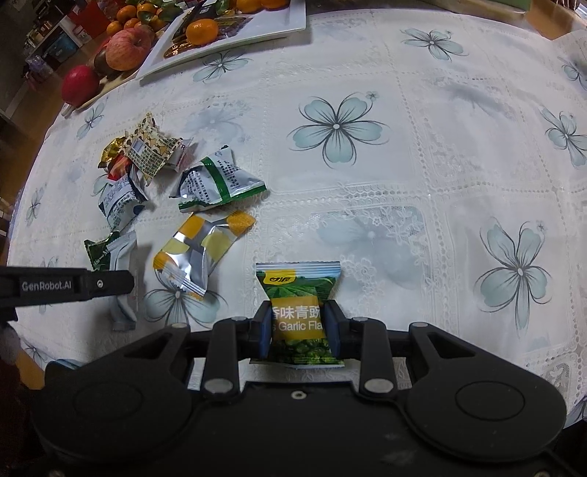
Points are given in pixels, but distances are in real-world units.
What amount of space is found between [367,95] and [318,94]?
0.044 meters

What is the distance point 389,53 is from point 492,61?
0.128 m

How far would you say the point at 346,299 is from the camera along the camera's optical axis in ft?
0.558

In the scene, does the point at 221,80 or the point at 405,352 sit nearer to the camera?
the point at 405,352

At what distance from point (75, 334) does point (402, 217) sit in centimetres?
33.1

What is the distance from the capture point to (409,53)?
0.224m

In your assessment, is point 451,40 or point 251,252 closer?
point 251,252

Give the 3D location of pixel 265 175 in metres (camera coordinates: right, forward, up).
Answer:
(-0.028, 0.209, 0.051)

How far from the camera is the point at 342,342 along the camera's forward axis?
0.095 meters

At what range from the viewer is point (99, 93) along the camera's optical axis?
341mm

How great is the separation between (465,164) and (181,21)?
1.623ft

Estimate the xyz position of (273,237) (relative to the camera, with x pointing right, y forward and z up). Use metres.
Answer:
(-0.019, 0.192, 0.003)

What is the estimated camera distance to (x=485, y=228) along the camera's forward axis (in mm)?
159

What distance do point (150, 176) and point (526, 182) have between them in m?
0.319

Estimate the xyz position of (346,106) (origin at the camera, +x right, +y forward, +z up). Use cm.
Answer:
(4.0, 21.5, 11.6)

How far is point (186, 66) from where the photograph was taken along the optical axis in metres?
0.290

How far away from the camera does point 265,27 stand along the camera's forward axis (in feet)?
0.910

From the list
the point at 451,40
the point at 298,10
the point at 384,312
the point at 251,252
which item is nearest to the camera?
the point at 384,312

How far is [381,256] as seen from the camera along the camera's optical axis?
0.173m

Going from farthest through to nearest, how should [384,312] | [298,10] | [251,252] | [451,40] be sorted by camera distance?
[298,10] → [451,40] → [251,252] → [384,312]

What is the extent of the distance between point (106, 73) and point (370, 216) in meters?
0.505

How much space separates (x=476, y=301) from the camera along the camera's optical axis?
14.7 centimetres

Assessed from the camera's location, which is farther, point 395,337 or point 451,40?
point 451,40
